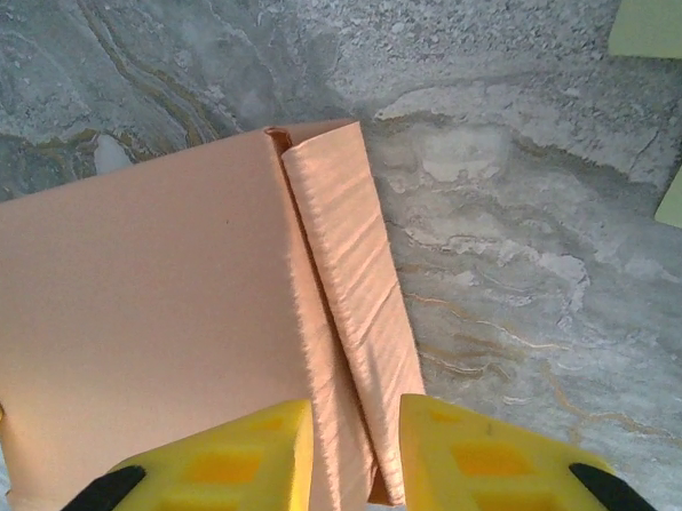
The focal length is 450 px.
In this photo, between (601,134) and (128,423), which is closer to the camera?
(601,134)

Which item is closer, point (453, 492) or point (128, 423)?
point (453, 492)

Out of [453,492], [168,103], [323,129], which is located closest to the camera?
[453,492]

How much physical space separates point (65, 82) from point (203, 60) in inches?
2.56

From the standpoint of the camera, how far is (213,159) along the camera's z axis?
101 millimetres

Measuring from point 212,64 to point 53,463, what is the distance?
0.473 feet

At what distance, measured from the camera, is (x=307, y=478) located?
0.087m

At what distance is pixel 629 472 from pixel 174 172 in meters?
0.161

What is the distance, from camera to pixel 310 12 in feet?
0.417

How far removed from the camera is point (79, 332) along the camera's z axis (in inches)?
5.31

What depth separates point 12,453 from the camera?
16.3cm

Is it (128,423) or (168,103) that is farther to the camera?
(168,103)

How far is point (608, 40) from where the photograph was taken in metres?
0.103

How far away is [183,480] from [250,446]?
0.038ft

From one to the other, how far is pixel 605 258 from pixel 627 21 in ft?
0.192

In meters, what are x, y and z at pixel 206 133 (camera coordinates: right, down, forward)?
(-0.046, -0.042, 0.154)

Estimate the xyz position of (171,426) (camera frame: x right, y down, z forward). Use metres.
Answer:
(-0.048, 0.048, 0.127)

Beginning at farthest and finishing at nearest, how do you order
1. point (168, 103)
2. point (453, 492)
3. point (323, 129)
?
point (168, 103) > point (323, 129) > point (453, 492)

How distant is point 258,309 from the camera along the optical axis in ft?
0.340

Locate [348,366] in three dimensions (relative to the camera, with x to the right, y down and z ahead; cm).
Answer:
(0.2, 2.7, 10.8)

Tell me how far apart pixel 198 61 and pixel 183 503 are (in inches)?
5.21

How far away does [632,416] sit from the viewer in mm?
132

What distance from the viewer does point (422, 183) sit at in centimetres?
13.2
